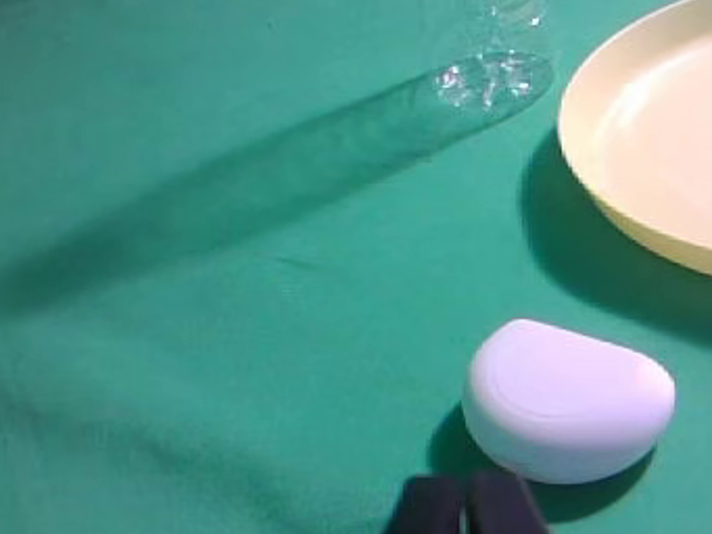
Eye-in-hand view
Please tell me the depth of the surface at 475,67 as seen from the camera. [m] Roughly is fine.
0.44 meters
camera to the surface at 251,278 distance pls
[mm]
399 millimeters
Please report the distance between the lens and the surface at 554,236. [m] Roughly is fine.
0.37 meters
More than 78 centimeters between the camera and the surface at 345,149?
nope
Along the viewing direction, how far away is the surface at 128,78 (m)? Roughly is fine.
0.55 meters
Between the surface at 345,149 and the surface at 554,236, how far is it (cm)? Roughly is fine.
12 centimeters
